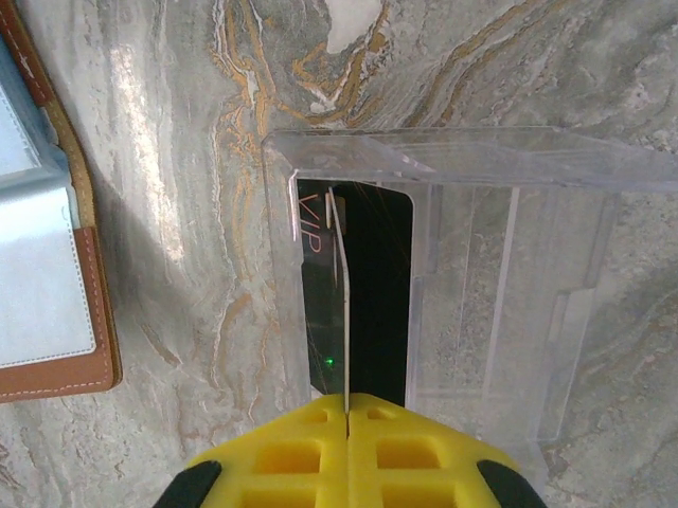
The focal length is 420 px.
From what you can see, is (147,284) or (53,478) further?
(53,478)

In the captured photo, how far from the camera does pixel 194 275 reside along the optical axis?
16.2cm

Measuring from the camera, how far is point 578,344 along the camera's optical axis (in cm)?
15.9

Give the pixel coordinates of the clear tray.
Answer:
(509, 168)

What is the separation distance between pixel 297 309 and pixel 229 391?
2.18 inches

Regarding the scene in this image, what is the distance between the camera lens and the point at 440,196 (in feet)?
0.459

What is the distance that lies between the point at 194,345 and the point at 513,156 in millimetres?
144

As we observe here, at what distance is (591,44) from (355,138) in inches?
2.88

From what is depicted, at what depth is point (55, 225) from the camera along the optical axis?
0.142m

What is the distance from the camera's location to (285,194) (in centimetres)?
14.4

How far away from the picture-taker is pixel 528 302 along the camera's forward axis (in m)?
0.154

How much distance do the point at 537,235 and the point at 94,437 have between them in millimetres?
224

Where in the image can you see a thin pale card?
(342, 307)

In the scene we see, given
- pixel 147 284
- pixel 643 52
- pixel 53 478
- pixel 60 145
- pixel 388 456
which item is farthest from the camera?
pixel 53 478

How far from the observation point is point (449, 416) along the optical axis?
180mm

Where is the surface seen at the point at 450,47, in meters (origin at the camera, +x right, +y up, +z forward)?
(0.033, 0.061, 0.121)

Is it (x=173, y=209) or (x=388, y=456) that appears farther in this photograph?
(x=173, y=209)

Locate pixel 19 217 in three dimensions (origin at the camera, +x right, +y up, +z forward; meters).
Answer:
(-0.113, 0.013, 0.144)

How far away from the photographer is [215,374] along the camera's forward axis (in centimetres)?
18.1
